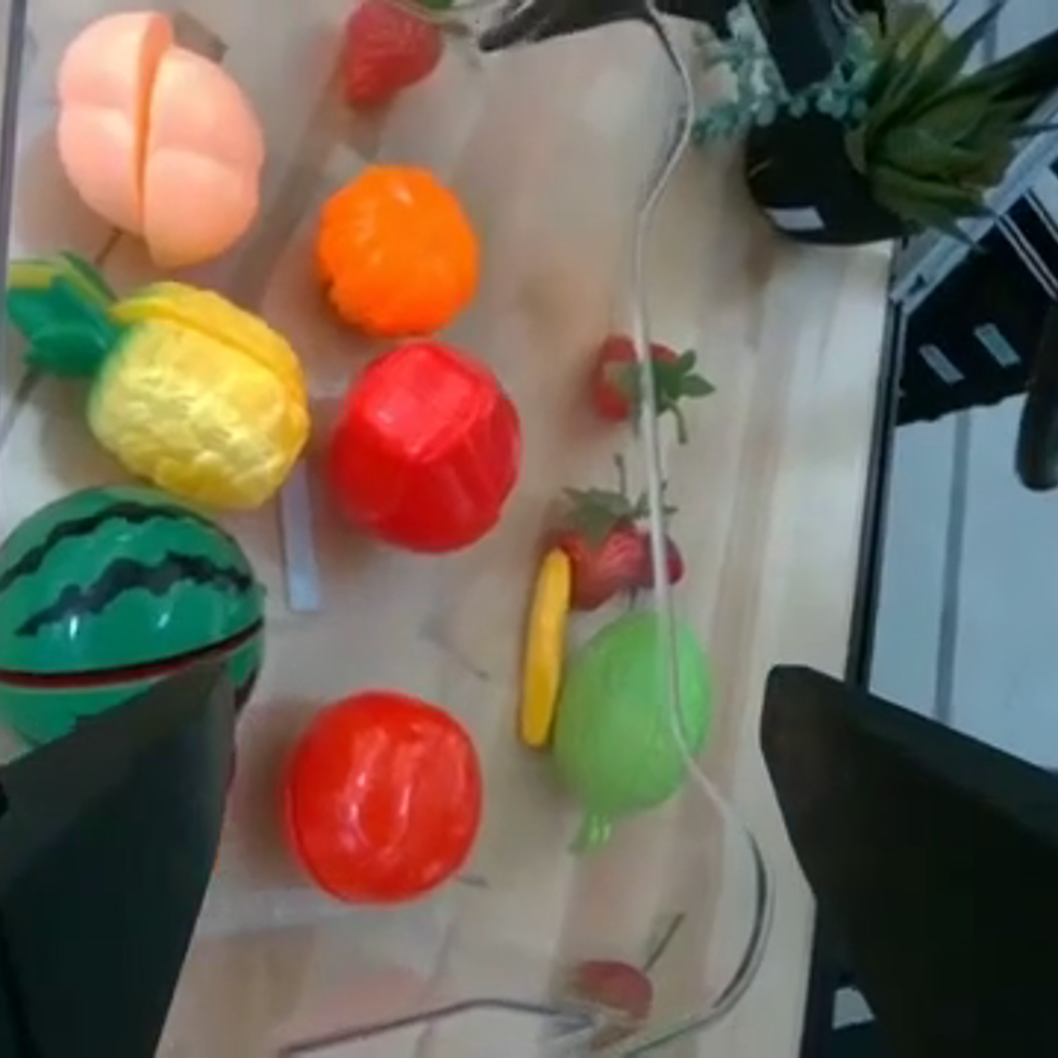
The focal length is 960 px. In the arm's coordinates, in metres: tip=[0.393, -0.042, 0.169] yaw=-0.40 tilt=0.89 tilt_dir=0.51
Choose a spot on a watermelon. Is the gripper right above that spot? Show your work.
Watermelon: pixel (124, 583)
Where the gripper would land: (63, 776)
Gap right in the picture: about -0.009 m, ignoring height (the point only appears right of the landing spot because of the viewpoint)
Gap up in the picture: about 0.035 m
Picture right, in the arm's axes = (cos(yaw), sin(yaw)) = (cos(-0.40), sin(-0.40)) = (0.921, -0.389)
Picture up, in the arm's axes = (-sin(yaw), cos(yaw)) = (0.389, 0.921)
Move = gap right * picture right + gap up * picture up = -0.009 * (0.921, -0.389) + 0.035 * (0.389, 0.921) = (0.005, 0.036) m
New position = tip + move = (0.393, -0.042) + (0.005, 0.036) = (0.398, -0.006) m
Distance to move = sqrt(0.005^2 + 0.036^2) = 0.036 m
Lined up (within 0.02 m)? 0.036 >= 0.02, so no
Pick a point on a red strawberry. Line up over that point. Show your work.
Red strawberry: pixel (398, 63)
Where the gripper would land: (63, 776)
Gap right in the picture: about 0.072 m
Gap up in the picture: about 0.230 m
Picture right, in the arm's axes = (cos(yaw), sin(yaw)) = (cos(-0.40), sin(-0.40)) = (0.921, -0.389)
Picture up, in the arm's axes = (-sin(yaw), cos(yaw)) = (0.389, 0.921)
Move = gap right * picture right + gap up * picture up = 0.072 * (0.921, -0.389) + 0.230 * (0.389, 0.921) = (0.156, 0.184) m
New position = tip + move = (0.393, -0.042) + (0.156, 0.184) = (0.549, 0.142) m
Distance to move = sqrt(0.156^2 + 0.184^2) = 0.241 m
Lined up before the move (within 0.02 m)? 0.241 >= 0.02, so no
